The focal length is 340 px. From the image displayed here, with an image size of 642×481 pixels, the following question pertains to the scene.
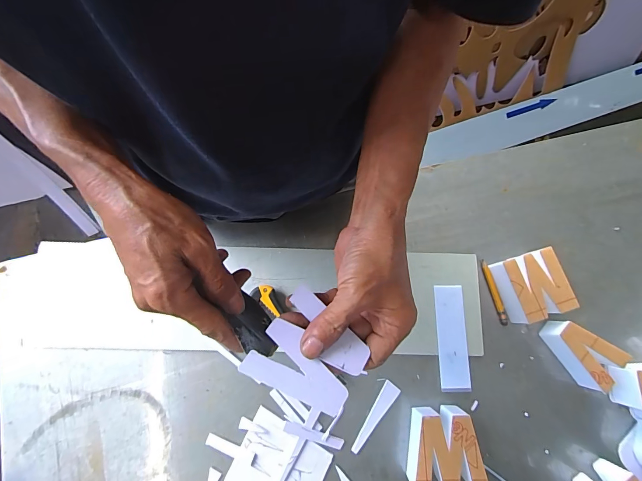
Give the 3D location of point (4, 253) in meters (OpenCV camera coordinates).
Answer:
(-1.144, 0.047, 1.216)

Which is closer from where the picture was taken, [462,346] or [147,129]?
[147,129]

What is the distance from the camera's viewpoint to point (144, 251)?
0.224 m

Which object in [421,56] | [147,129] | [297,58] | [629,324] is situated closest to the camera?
[297,58]

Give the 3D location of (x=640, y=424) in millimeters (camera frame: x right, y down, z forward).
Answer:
(411, 236, 433)

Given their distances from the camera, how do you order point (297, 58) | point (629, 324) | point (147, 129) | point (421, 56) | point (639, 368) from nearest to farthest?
point (297, 58) → point (147, 129) → point (421, 56) → point (639, 368) → point (629, 324)

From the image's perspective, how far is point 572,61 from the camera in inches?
50.89

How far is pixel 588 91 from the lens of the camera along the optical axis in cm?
136.9

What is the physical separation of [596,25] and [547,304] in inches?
53.34

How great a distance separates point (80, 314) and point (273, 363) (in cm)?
34.8

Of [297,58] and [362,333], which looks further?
[362,333]

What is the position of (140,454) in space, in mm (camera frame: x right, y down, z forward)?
(-224, 265, 418)

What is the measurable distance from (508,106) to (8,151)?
1732 millimetres

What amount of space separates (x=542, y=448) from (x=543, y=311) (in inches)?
6.95

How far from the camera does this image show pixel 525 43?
120.9 cm

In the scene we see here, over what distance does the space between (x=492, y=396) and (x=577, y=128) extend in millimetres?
1404

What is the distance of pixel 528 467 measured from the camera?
16.76 inches

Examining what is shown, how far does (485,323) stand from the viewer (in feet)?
1.513

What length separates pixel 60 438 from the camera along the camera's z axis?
16.52 inches

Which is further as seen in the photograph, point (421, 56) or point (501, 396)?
point (501, 396)

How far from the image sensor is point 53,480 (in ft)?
1.347

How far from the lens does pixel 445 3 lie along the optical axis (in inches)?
10.29

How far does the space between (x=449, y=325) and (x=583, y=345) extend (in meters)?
0.159
